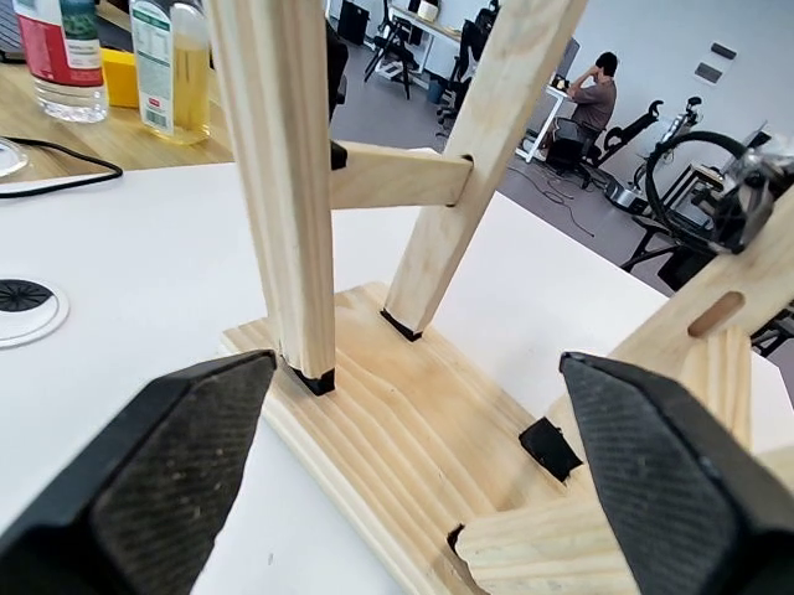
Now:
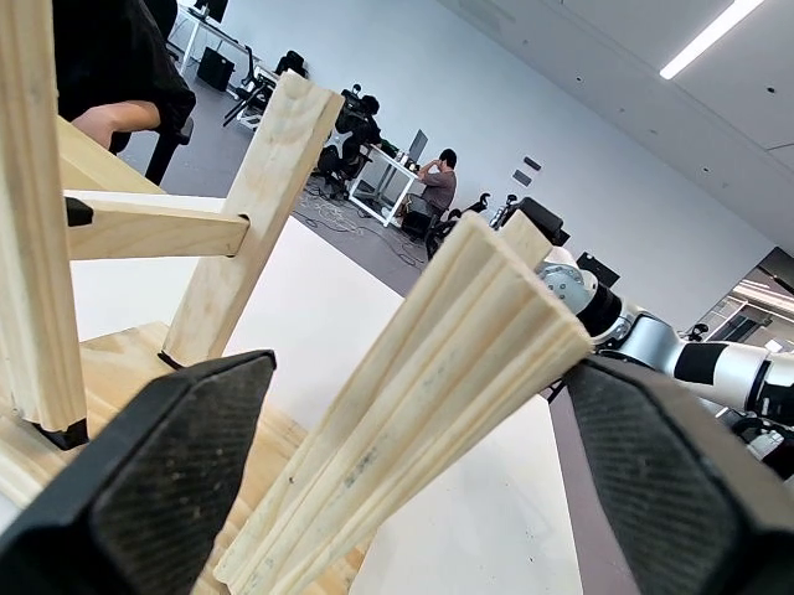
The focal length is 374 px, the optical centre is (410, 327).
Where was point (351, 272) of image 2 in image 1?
[512, 216]
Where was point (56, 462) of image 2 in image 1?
[312, 407]
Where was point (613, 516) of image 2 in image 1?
on the gripper
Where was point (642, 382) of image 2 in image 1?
on the gripper
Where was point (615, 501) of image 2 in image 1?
on the gripper
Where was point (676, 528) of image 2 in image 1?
on the gripper
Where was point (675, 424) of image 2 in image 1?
on the gripper
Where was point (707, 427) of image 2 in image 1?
on the gripper
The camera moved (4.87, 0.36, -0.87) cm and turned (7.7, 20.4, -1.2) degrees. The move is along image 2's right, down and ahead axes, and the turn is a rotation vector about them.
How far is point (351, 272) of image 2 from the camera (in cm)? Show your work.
Same point in image 1: (512, 216)
Lens distortion: small
Corrected for the turn = (512, 216) rotated by (-7.7, -20.4, 1.2) degrees = (377, 273)
Shift in x = 377 − 351 = 26 px
Pixels from centre = 377 − 410 = -33 px
Depth = (focal length × move right − pixels from centre × move ahead) ÷ shift = (374 × 4.87 − (-33) × (-0.87)) ÷ 26 = (1821.38 − 28.71) ÷ 26 = 1792.67 ÷ 26 = 68.9 cm
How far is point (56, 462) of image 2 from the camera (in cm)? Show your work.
Same point in image 1: (312, 407)
Lens distortion: small
Corrected for the turn = (312, 407) rotated by (-7.7, -20.4, 1.2) degrees = (135, 479)
Shift in x = 135 − 56 = 79 px
Pixels from centre = 135 − 410 = -275 px
Depth = (focal length × move right − pixels from centre × move ahead) ÷ shift = (374 × 4.87 − (-275) × (-0.87)) ÷ 79 = (1821.38 − 239.25) ÷ 79 = 1582.13 ÷ 79 = 20.0 cm
